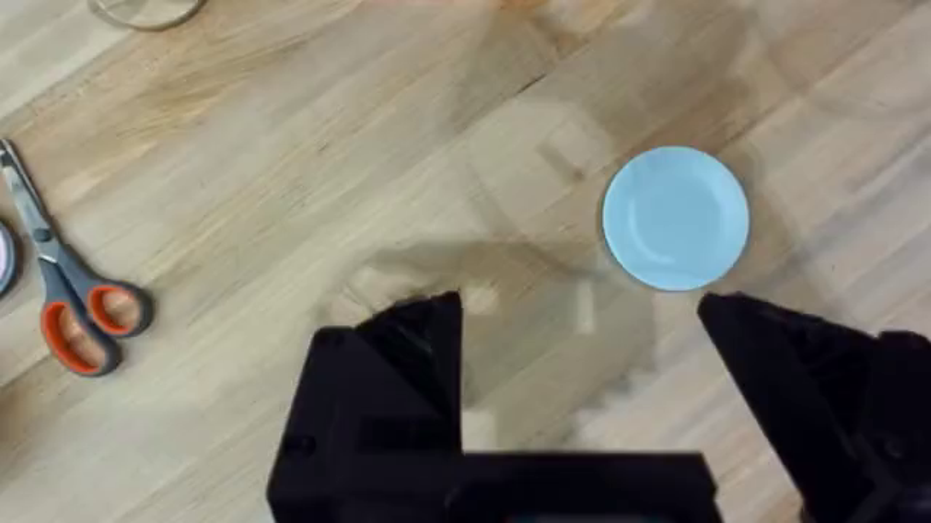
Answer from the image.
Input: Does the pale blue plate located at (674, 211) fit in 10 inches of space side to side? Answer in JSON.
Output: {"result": true}
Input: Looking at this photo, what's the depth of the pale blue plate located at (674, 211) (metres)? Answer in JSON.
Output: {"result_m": 0.421}
